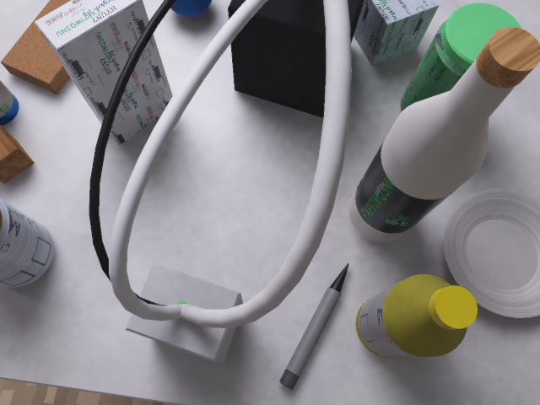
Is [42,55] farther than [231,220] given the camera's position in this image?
Yes

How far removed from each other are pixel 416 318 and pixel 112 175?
380 millimetres

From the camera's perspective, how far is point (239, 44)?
50.0cm

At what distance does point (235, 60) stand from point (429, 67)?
8.41 inches

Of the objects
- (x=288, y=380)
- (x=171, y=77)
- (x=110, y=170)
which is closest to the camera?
(x=288, y=380)

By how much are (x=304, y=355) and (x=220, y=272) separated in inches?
5.01

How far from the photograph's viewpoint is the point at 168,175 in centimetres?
55.3

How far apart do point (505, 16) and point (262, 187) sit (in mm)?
311

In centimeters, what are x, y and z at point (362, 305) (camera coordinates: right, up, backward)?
(10.2, -11.3, -50.7)

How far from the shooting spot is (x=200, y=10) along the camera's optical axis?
0.601 m

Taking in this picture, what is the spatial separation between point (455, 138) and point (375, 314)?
17.7cm

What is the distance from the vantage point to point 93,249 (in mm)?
521

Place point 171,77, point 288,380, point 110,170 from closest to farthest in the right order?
point 288,380 < point 110,170 < point 171,77

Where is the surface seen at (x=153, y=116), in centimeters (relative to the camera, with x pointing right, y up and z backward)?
(-14.3, 10.6, -56.4)

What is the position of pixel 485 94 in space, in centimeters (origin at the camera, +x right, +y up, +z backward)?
(13.2, 6.6, -28.2)

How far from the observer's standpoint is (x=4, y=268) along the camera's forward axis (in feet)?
1.443

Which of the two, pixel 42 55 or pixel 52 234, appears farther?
pixel 42 55

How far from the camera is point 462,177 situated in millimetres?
355

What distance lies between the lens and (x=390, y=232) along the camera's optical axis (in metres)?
0.492

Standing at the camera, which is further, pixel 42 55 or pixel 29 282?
pixel 42 55

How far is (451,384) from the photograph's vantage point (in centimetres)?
48.5

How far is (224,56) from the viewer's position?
2.002ft

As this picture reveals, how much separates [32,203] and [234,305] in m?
0.295
